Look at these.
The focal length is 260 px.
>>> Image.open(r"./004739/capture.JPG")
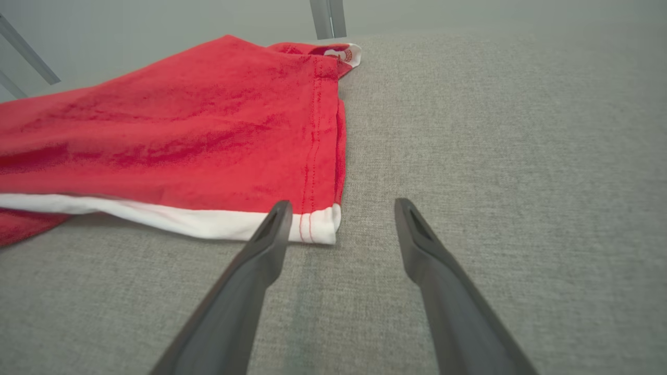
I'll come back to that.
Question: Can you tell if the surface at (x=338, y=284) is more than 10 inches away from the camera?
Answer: No

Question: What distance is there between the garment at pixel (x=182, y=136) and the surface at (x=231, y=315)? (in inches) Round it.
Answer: About 5 inches

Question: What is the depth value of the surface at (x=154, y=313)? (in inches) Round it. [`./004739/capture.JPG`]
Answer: About 5 inches

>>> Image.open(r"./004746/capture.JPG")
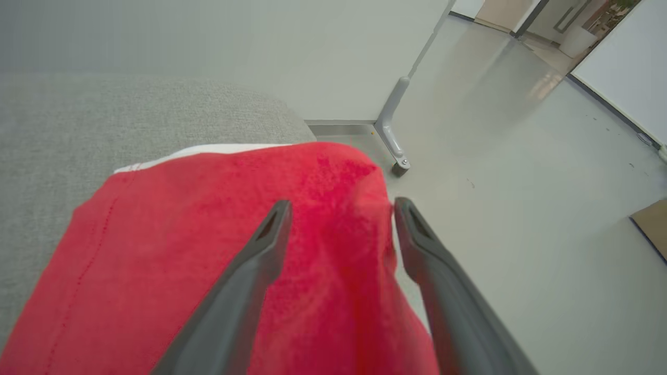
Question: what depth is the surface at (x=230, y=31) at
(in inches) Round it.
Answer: About 19 inches

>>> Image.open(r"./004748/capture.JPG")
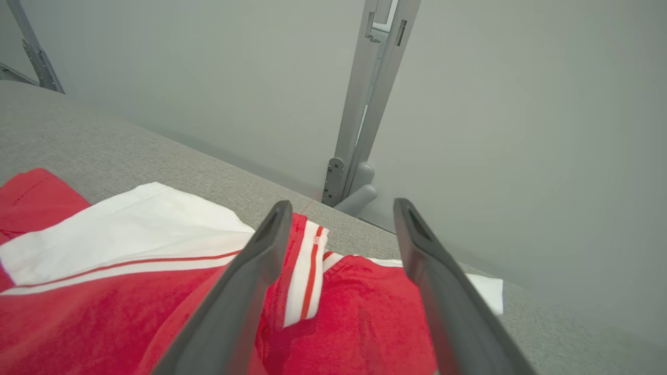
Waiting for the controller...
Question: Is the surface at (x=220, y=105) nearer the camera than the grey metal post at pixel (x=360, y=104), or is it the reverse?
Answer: The grey metal post at pixel (x=360, y=104)

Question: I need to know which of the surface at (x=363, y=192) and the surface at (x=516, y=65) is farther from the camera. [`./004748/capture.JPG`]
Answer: The surface at (x=363, y=192)

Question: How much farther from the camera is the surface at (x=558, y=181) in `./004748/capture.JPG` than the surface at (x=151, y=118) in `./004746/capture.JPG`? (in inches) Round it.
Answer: 8 inches

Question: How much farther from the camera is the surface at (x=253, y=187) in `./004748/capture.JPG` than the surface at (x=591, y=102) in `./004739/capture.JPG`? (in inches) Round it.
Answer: 5 inches

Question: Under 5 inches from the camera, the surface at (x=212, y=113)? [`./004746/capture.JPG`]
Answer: No

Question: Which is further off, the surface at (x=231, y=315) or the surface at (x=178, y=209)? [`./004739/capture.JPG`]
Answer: The surface at (x=178, y=209)

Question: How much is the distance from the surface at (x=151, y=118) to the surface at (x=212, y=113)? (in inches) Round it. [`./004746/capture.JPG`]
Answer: About 2 inches

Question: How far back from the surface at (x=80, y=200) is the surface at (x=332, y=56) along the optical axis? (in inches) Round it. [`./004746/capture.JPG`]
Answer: About 18 inches

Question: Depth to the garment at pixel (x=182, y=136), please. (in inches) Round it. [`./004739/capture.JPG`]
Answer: About 6 inches

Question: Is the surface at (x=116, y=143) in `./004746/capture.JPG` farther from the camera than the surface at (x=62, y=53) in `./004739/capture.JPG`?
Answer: No

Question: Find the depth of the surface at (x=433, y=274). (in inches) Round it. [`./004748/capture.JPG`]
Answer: About 3 inches

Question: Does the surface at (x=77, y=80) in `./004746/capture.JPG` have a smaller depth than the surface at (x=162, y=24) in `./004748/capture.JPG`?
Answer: Yes

